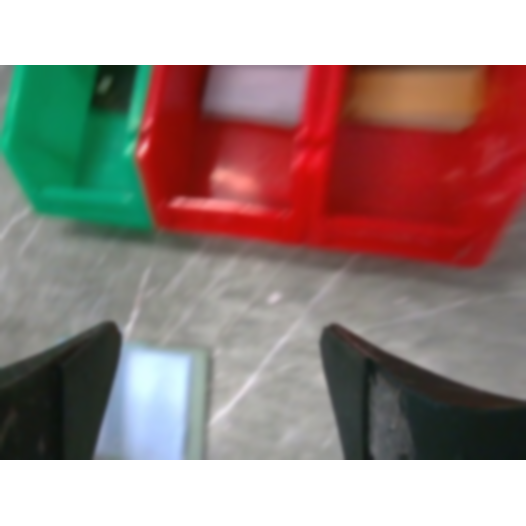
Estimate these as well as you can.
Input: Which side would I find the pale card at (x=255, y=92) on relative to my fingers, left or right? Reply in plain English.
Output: Aligning the TCP with the pale card at (x=255, y=92) requires a shift to the right.
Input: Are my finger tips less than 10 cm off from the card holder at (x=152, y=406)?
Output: no
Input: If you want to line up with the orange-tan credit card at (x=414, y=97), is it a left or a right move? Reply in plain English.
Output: To line up with the orange-tan credit card at (x=414, y=97), the gripper must shift right.
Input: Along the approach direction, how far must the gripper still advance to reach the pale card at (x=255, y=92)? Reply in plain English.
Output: The along-axis distance from the fingertips to the pale card at (x=255, y=92) works out to 23.2 cm.
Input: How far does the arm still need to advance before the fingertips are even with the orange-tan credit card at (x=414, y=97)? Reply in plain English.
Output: Along the tool axis, the orange-tan credit card at (x=414, y=97) sits beyond the tool tip by 21.0 cm.
